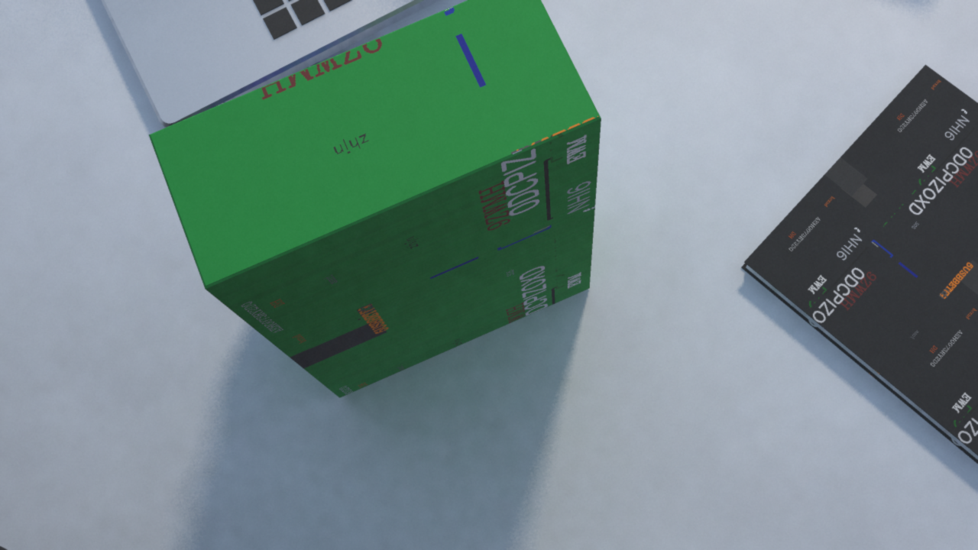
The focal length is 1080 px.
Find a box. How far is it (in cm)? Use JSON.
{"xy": [396, 192], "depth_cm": 38.3}
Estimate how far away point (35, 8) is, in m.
0.686
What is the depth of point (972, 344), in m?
0.574
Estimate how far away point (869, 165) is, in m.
0.605
